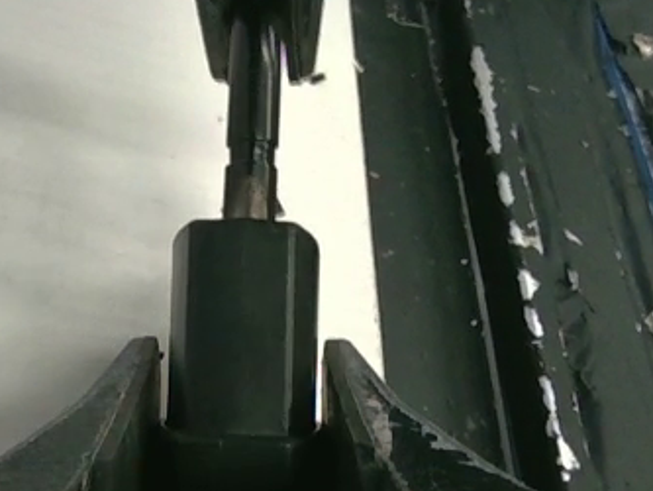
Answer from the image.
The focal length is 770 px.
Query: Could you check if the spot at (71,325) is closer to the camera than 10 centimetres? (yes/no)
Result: No
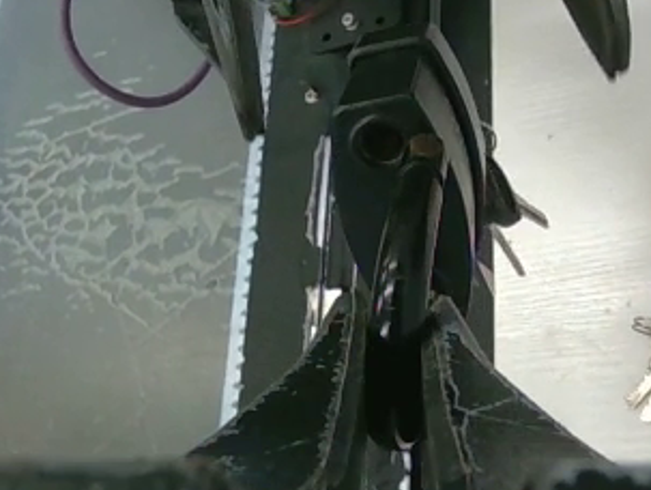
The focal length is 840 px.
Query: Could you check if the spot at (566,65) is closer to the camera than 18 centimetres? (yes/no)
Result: No
